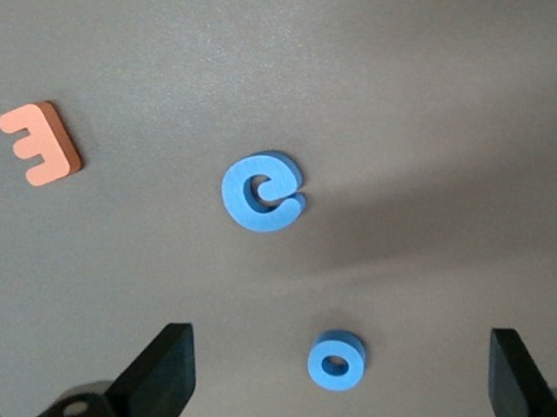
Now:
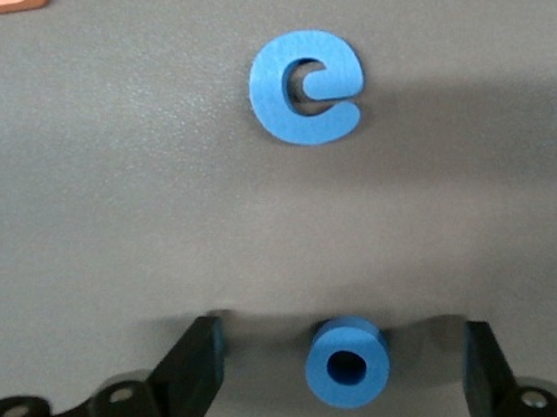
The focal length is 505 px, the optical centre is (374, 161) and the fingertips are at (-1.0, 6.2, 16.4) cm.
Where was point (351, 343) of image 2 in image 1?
[335, 350]
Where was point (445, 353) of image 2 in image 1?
[404, 345]
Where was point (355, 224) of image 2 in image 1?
[317, 276]
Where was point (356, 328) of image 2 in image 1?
[337, 340]
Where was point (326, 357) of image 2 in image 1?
[320, 360]
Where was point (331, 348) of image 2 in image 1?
[322, 354]
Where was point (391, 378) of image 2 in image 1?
[366, 367]
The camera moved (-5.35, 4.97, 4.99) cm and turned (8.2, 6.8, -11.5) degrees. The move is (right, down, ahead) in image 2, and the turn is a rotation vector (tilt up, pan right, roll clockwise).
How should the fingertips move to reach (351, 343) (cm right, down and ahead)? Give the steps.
Same point in image 1: (335, 350)
Lens distortion: small
Corrected for the turn = (335, 350) rotated by (-8.2, -6.8, 11.5) degrees = (221, 423)
Disparity in x = 221 - 351 = -130 px
Pixels from centre = 221 - 374 = -153 px
Depth = (focal length * move right - pixels from centre * move ahead) / disparity = (505 * (-5.35) - (-153) * 4.99) / (-130) = (-2701.75 - (-763.47)) / (-130) = -1938.28 / (-130) = 14.9 cm
Right of the camera = (x - centre x) * depth / focal length = (351 - 374) * 14.9 / 505 = -0.7 cm
Down from the camera = (y - centre y) * depth / focal length = (343 - 161) * 14.9 / 505 = 5.4 cm
Offset = (right, down, depth) - fingertips = (-0.7, 5.4, 14.9) - (-1.0, 6.2, 16.4) = (0.3, -0.8, -1.5) cm
Between the fingers? yes
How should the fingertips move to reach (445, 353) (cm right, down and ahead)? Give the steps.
Same point in image 1: (404, 345)
Lens distortion: small
Corrected for the turn = (404, 345) rotated by (-8.2, -6.8, 11.5) degrees = (297, 429)
Disparity in x = 297 - 445 = -148 px
Pixels from centre = 297 - 374 = -77 px
Depth = (focal length * move right - pixels from centre * move ahead) / disparity = (505 * (-5.35) - (-77) * 4.99) / (-148) = (-2701.75 - (-384.23)) / (-148) = -2317.52 / (-148) = 15.7 cm
Right of the camera = (x - centre x) * depth / focal length = (445 - 374) * 15.7 / 505 = 2.2 cm
Down from the camera = (y - centre y) * depth / focal length = (353 - 161) * 15.7 / 505 = 6.0 cm
Offset = (right, down, depth) - fingertips = (2.2, 6.0, 15.7) - (-1.0, 6.2, 16.4) = (3.2, -0.2, -0.7) cm
Between the fingers? maybe
